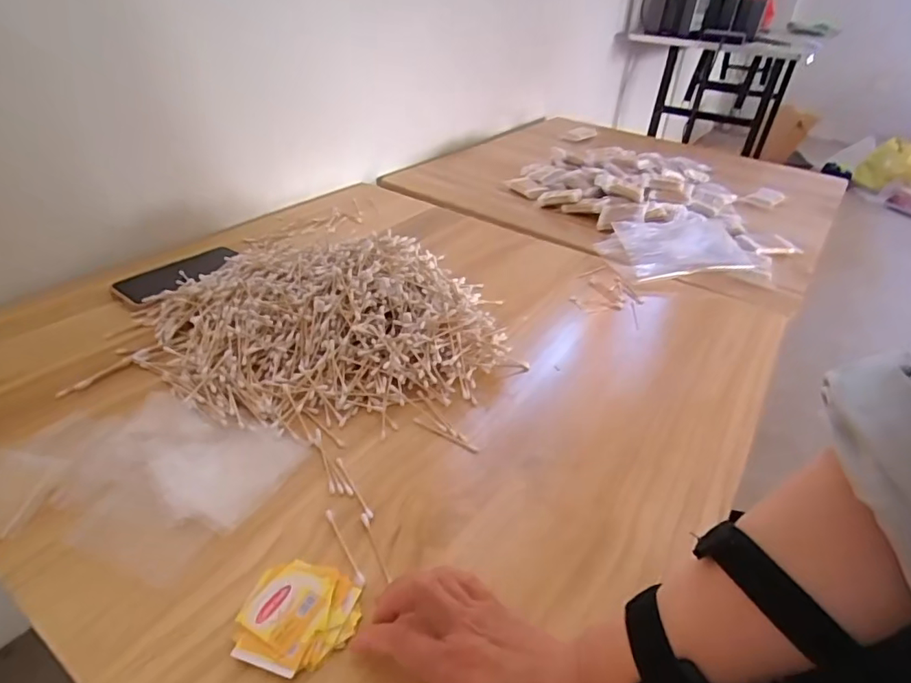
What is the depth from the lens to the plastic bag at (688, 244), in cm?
86.0
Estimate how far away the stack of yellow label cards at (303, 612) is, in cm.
34.4
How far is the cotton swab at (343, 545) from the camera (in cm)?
39.4
